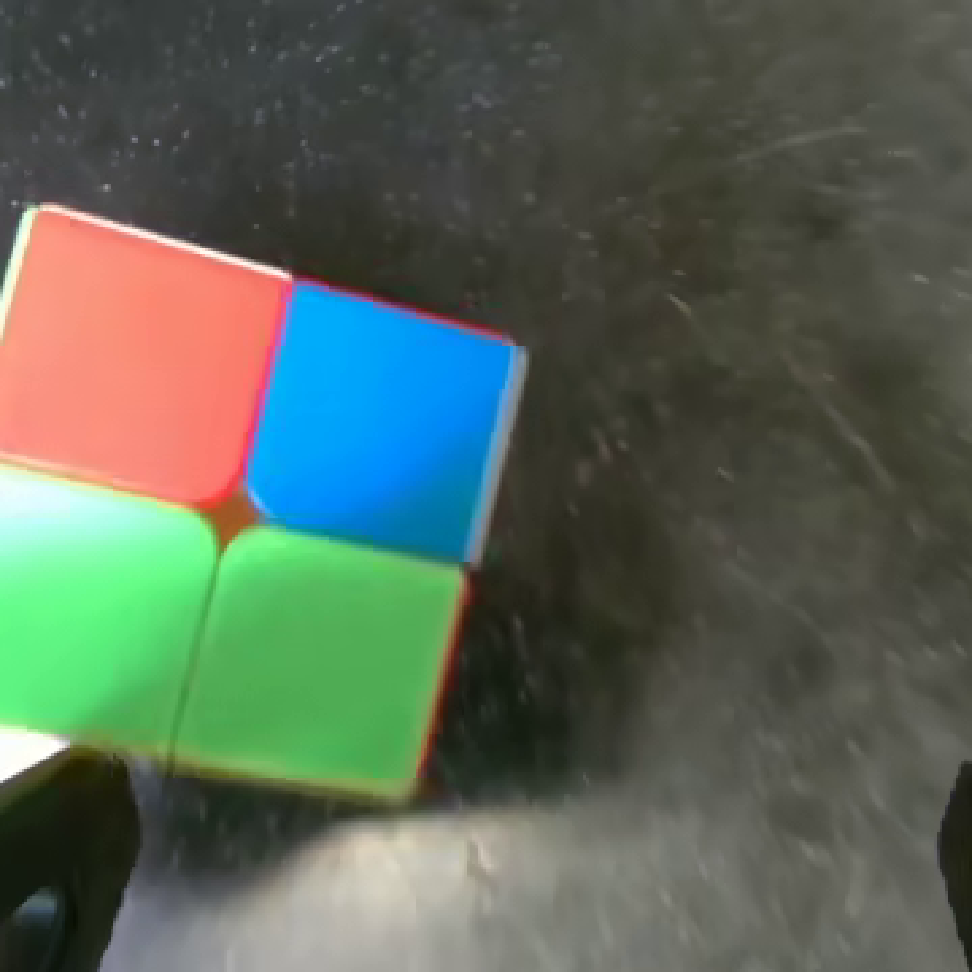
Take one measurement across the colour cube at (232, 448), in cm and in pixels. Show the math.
Real span ≈ 5.4 cm
Edge pixels: (150, 753), (281, 273)
Apparent span = √((281 − 150)² + (753 − 273)²) = 498 px
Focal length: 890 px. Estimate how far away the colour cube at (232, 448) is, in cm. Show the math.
Distance from the camera = focal length × real span / apparent span = 890 × 5.4 / 498 = 9.7 cm
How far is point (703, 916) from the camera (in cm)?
15.9
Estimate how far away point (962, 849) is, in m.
0.093
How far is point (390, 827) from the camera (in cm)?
14.5
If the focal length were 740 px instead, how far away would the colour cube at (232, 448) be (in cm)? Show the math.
Distance from the camera = focal length × real span / apparent span = 740 × 5.4 / 498 = 8.0 cm
